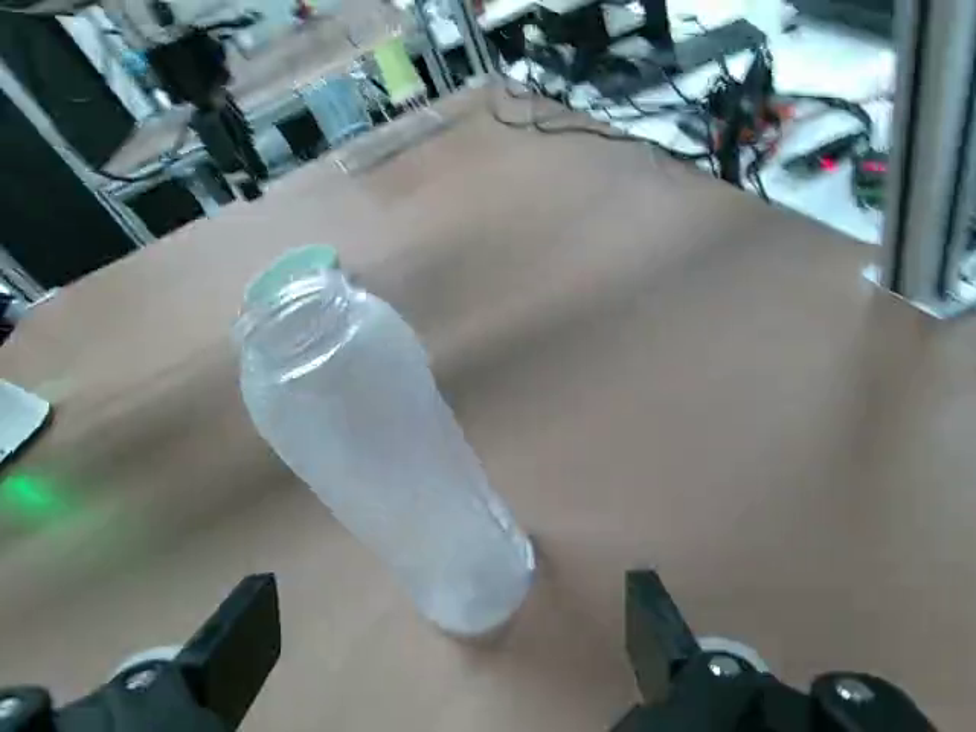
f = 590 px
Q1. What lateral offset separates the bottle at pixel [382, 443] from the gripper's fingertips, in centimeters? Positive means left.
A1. 4.2

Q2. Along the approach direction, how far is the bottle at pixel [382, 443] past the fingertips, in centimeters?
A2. 11.7

